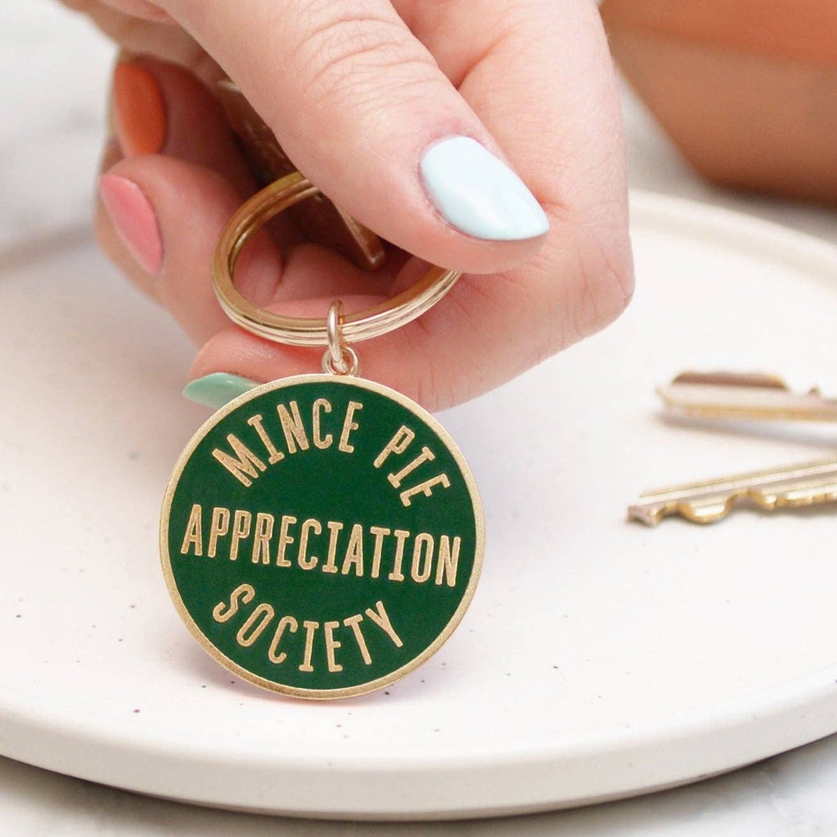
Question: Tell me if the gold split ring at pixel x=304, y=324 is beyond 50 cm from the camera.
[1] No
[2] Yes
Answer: 1

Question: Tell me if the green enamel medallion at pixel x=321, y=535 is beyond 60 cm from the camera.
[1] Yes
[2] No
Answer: 2

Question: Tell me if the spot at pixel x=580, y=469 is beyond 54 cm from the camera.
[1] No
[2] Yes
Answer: 1

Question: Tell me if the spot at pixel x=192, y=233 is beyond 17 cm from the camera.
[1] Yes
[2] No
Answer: 1

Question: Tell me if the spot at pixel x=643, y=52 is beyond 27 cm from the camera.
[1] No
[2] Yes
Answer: 2

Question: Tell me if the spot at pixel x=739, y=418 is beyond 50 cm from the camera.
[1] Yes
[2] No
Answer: 2

